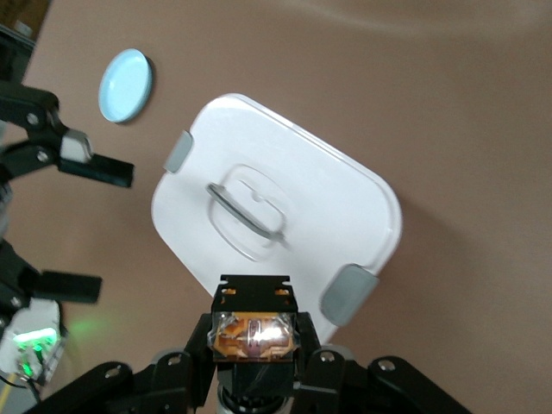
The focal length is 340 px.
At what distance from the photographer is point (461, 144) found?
450 mm

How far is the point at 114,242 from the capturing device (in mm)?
788

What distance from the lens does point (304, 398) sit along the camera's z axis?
0.09m

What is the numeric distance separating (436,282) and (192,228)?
337 mm

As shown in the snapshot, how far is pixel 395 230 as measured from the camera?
1.094 feet

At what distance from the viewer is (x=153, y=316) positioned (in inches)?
27.13

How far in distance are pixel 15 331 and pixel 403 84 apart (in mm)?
1070

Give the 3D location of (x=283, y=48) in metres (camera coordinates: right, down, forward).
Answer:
(0.010, -0.298, 0.620)

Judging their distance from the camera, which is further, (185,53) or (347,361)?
(185,53)

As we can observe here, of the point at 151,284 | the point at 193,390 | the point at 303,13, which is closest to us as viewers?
the point at 193,390

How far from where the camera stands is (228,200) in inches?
17.13

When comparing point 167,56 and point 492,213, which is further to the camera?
point 167,56

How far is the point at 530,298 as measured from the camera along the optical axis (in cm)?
39.0

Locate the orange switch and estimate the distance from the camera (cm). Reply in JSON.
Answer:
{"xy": [256, 335], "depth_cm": 12.5}

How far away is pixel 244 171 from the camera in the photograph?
432mm

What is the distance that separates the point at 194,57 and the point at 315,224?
1.833ft

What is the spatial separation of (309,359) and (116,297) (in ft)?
2.48

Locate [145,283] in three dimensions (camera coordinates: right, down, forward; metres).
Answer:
(-0.286, 0.161, 0.715)
